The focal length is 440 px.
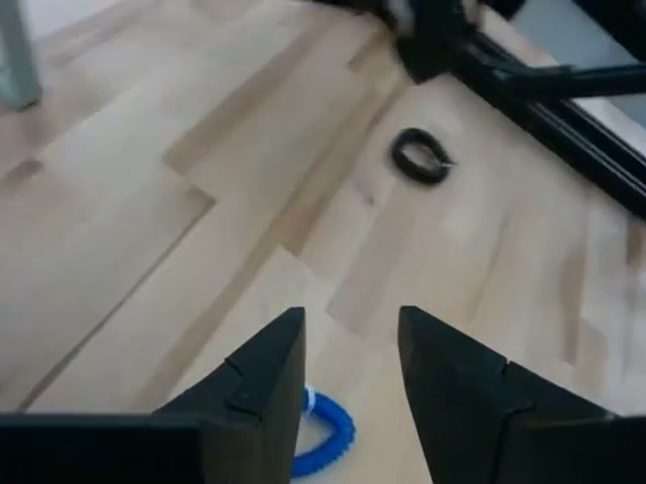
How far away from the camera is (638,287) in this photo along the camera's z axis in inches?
15.46

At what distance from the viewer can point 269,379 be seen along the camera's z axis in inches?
2.63

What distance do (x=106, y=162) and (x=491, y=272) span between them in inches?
10.52

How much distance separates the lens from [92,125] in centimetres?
24.5

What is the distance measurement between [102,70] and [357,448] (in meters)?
0.27

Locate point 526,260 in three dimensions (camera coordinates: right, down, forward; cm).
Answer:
(16.1, 1.4, 34.6)

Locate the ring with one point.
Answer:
(326, 433)

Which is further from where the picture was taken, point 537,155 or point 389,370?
point 537,155

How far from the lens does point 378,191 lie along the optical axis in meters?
0.31

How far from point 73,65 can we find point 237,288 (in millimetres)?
170

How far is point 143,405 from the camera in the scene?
191 millimetres

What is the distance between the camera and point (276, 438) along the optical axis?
0.06 metres

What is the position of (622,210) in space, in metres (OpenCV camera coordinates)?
(0.303, -0.032, 0.442)

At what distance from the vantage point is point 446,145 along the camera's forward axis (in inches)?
14.64

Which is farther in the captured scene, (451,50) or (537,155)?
(537,155)

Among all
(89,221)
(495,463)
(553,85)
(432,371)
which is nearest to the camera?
(495,463)

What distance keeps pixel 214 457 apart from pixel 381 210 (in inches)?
10.91

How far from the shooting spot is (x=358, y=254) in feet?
0.92
